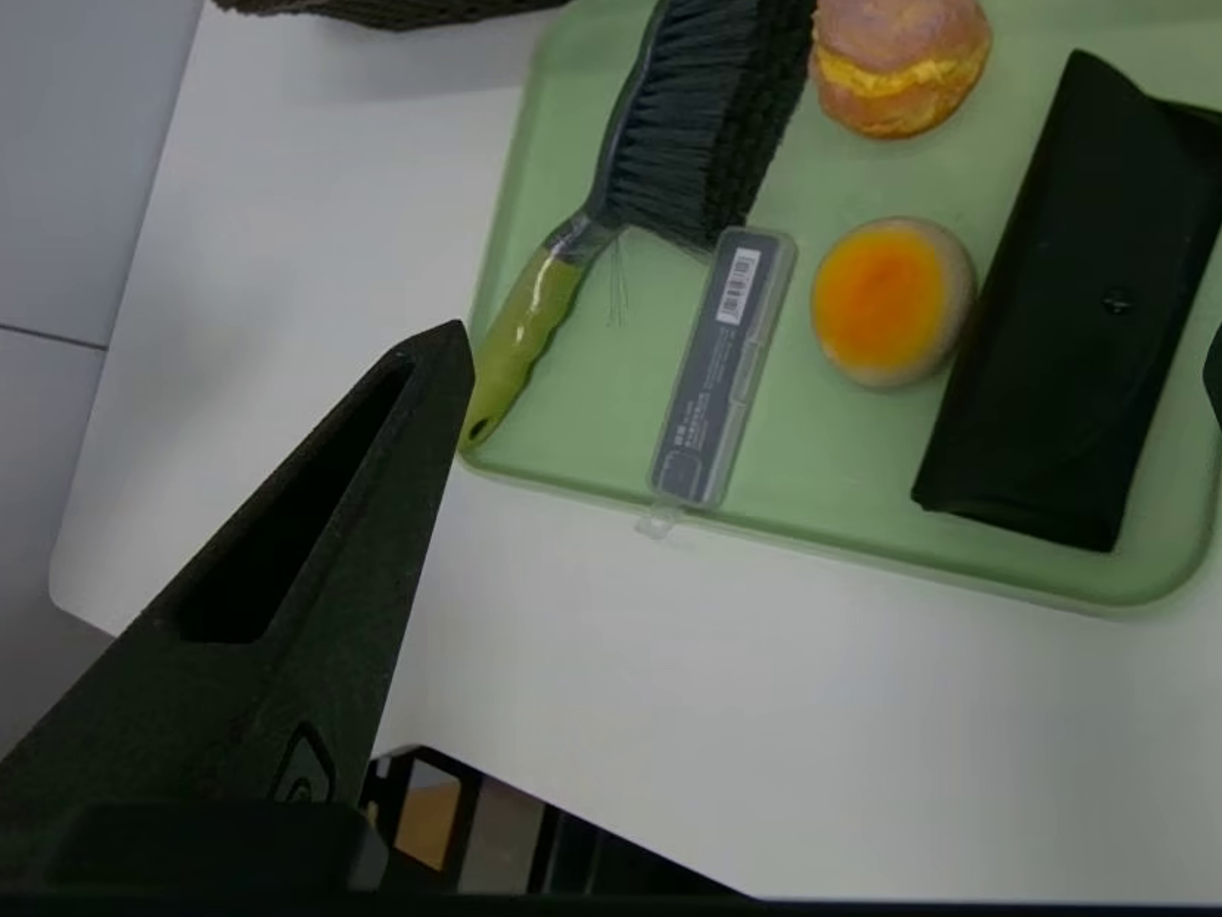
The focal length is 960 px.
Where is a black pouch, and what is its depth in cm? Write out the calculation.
Location: (1141, 159)
Edges: (1006, 528), (1163, 102)
Span in the image = sqrt((1163 - 1006)^2 + (528 - 102)^2) = 454 px
True span ≈ 16.0 cm
Distance = focal length * true span / span in the image = 960 * 16.0 / 454 = 33.8 cm
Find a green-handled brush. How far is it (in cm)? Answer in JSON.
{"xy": [717, 78], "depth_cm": 41.4}
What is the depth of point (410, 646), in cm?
51.3
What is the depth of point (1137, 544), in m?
0.336
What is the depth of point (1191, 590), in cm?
32.5
